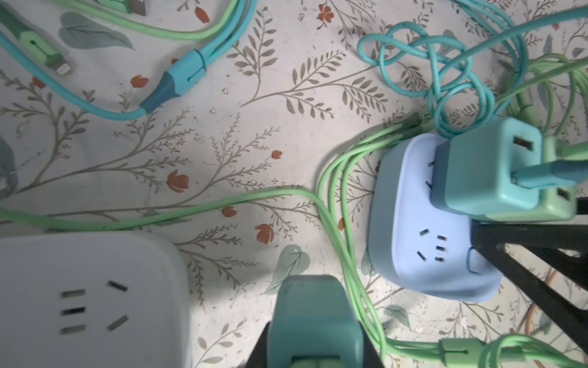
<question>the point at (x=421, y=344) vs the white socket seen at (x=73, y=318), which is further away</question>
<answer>the point at (x=421, y=344)</answer>
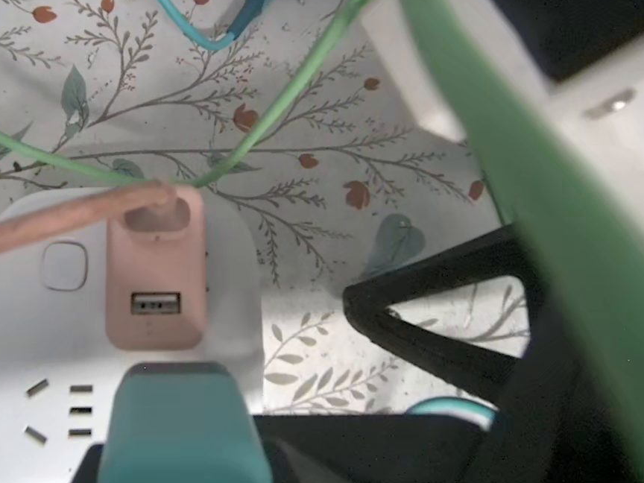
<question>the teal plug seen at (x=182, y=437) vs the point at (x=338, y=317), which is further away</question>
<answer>the point at (x=338, y=317)</answer>
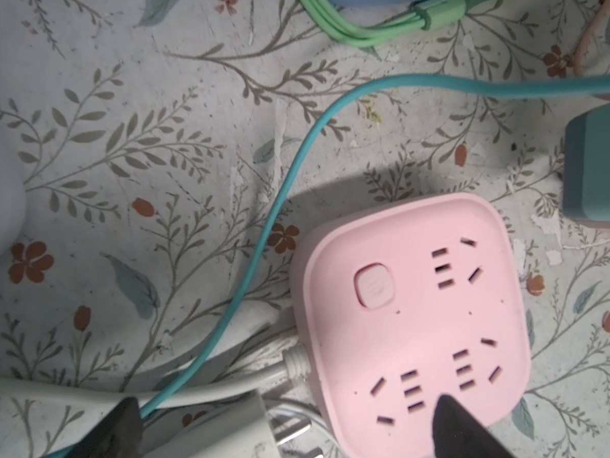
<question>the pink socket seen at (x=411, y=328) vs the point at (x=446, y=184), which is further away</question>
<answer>the point at (x=446, y=184)</answer>
